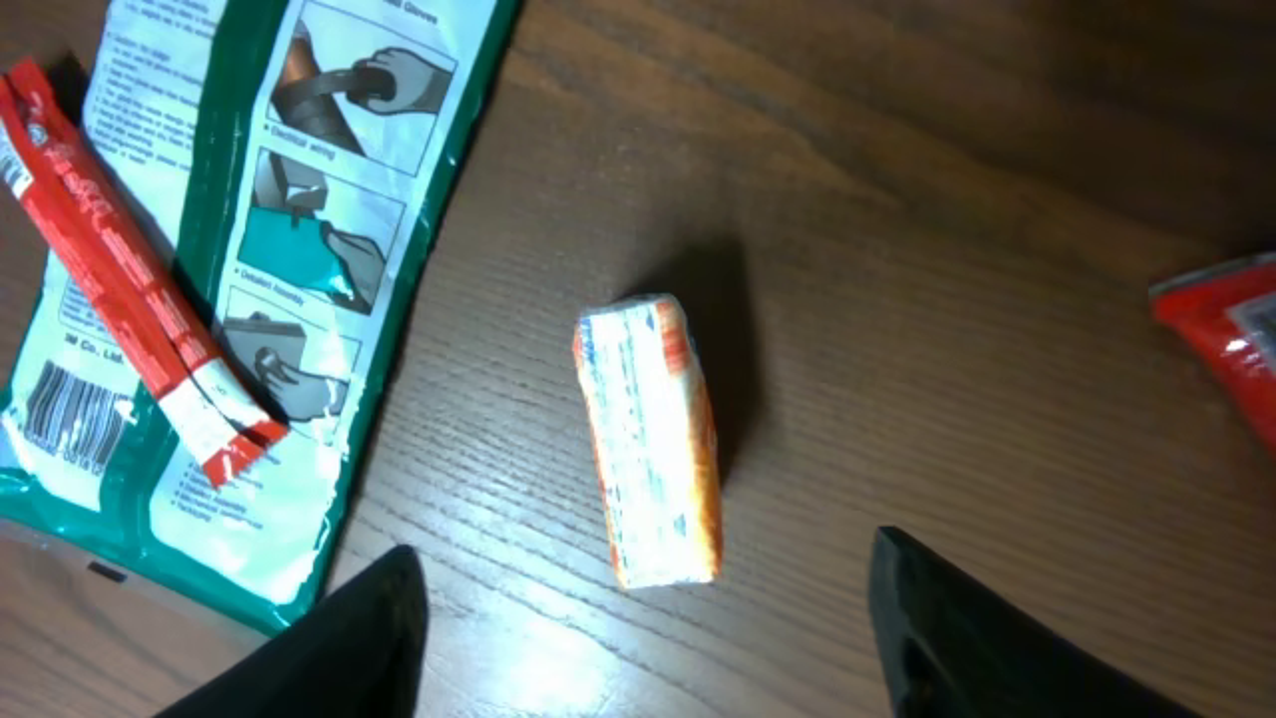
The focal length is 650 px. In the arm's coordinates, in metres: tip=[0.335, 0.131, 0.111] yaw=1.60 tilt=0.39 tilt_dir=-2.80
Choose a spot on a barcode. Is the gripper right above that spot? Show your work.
Barcode: at (72, 427)
Going straight down, the gripper lands at: (666, 478)
Error right in the image ≈ -0.216 m
Error up in the image ≈ -0.002 m
Image right, in the arm's axes = (cos(yaw), sin(yaw)) = (cos(1.60), sin(1.60)) = (-0.029, 1.000)
Image up, in the arm's axes = (-sin(yaw), cos(yaw)) = (-1.000, -0.029)
Move = error right · image right + error up · image up = -0.216 · (-0.029, 1.000) + (-0.002) · (-1.000, -0.029) = (0.008, -0.216) m
Target = tip + move = (0.335, 0.131) + (0.008, -0.216) = (0.343, -0.085) m
Length of the move = √(0.008² + (-0.216)²) = 0.216 m
Lined up (within 0.02 m)? 0.216 ≥ 0.02, so no
